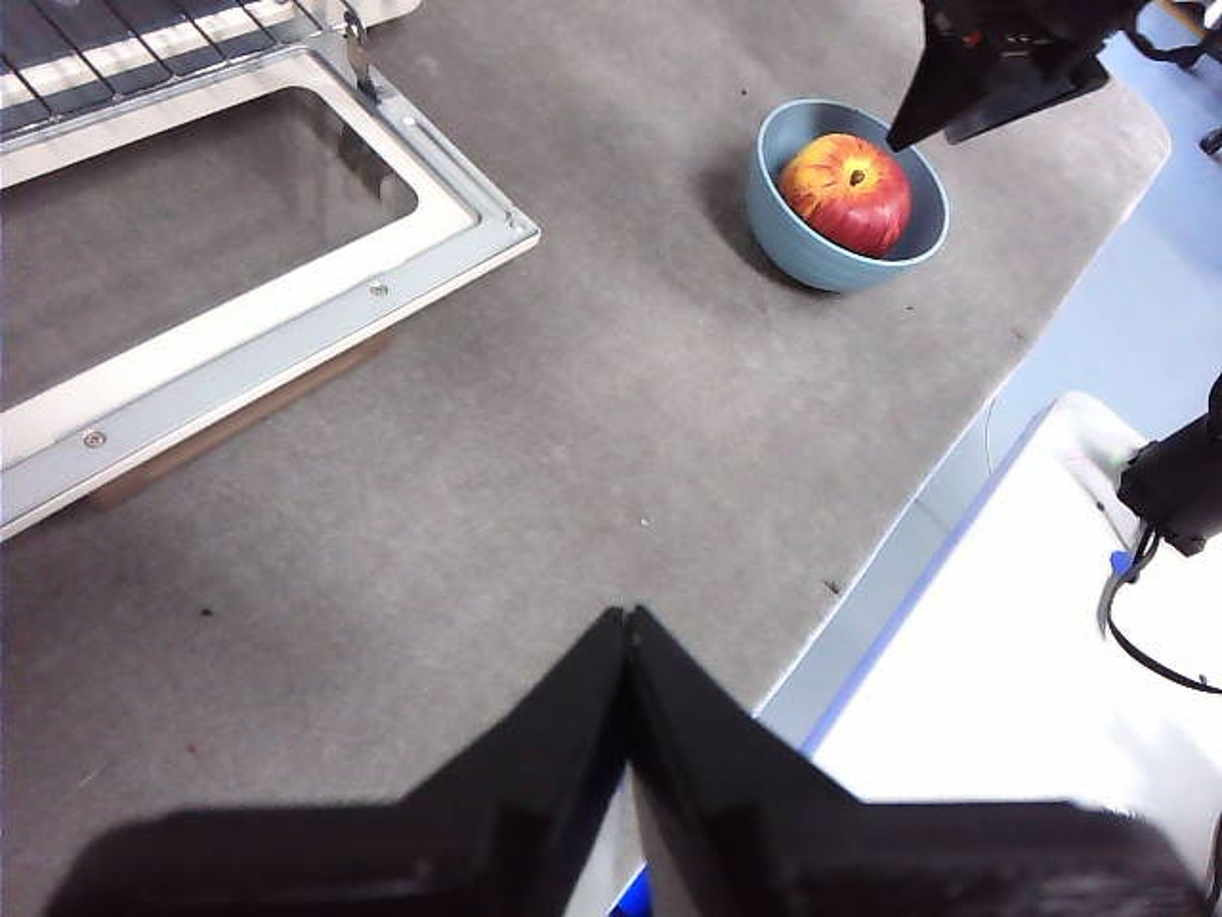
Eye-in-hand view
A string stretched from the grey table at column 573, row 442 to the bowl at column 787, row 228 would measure 17 centimetres.
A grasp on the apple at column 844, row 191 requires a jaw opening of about 7 centimetres.
